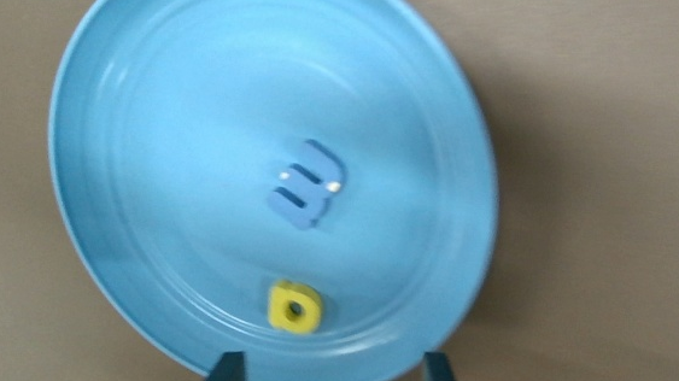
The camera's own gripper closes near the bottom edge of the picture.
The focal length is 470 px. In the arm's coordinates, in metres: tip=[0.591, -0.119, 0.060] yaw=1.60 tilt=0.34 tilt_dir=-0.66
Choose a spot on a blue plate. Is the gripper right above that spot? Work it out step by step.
Blue plate: pixel (154, 60)
Spot straight below the gripper: (365, 295)
Offset right in the image ≈ -0.089 m
Offset up in the image ≈ 0.104 m
Image right, in the arm's axes = (cos(yaw), sin(yaw)) = (cos(1.60), sin(1.60)) = (-0.029, 1.000)
Image up, in the arm's axes = (-sin(yaw), cos(yaw)) = (-1.000, -0.029)
Move = offset right × image right + offset up × image up = -0.089 × (-0.029, 1.000) + 0.104 × (-1.000, -0.029) = (-0.101, -0.092) m
Target = tip + move = (0.591, -0.119) + (-0.101, -0.092) = (0.490, -0.211) m
Length of the move = √((-0.101)² + (-0.092)²) = 0.137 m
Lined up (within 0.02 m)? 0.137 ≥ 0.02, so no
